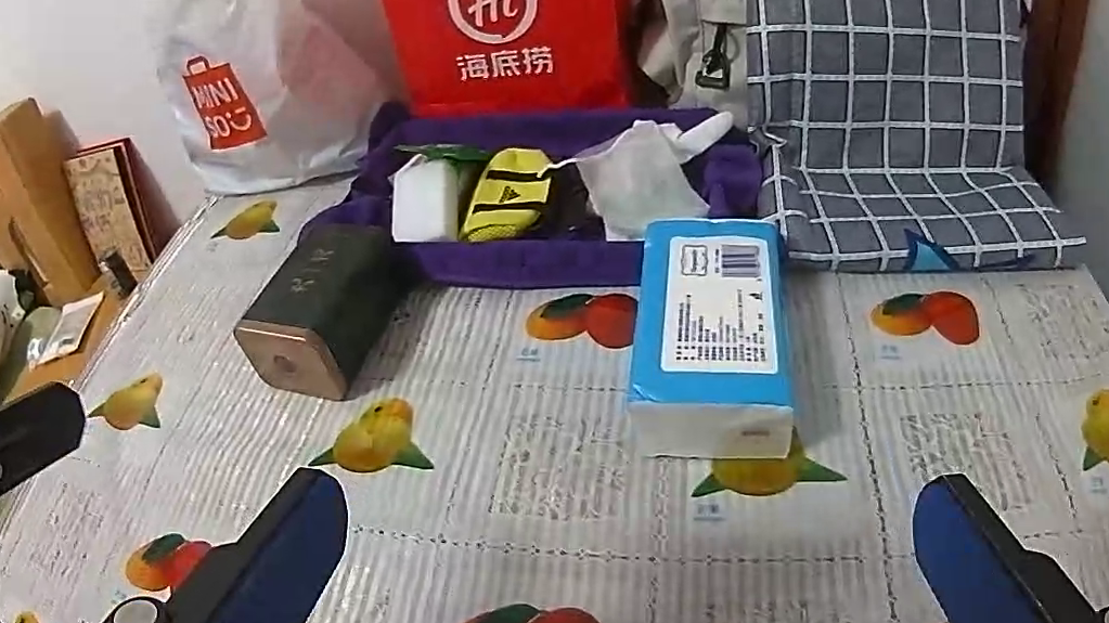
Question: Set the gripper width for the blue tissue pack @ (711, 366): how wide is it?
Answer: Around 0.087 meters.

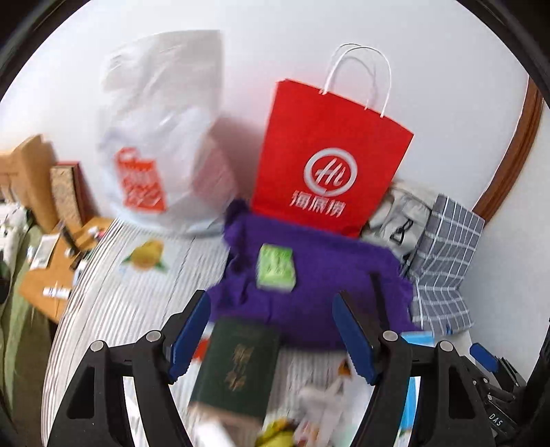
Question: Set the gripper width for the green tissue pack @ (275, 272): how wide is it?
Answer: Around 0.060 meters.

